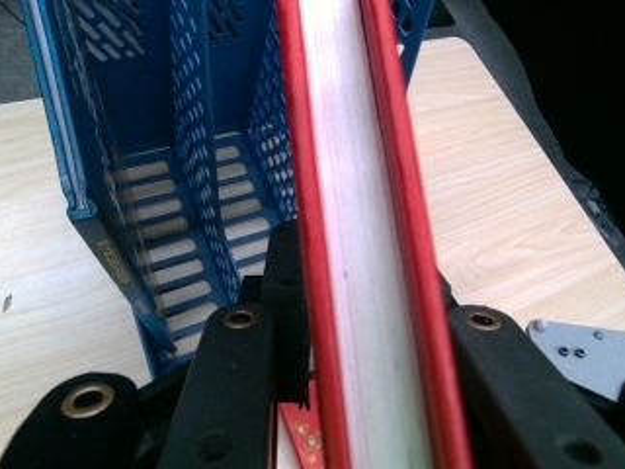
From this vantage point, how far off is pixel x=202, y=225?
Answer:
~43.0 cm.
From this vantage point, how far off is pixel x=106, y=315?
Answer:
~38.3 cm.
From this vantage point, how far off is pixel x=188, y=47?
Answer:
~28.0 cm.
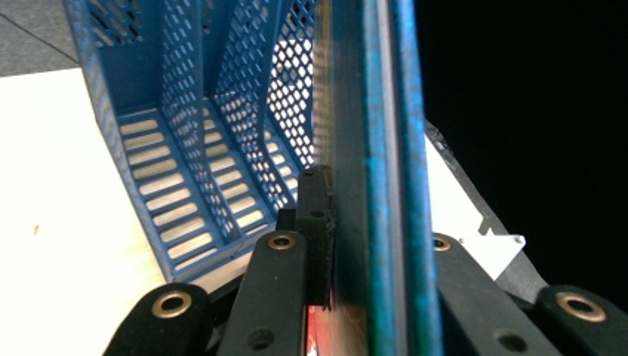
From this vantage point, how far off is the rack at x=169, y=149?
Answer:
~46.8 cm.
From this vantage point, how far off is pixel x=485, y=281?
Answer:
~6.4 cm.
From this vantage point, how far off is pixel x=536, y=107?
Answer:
~92.3 cm.
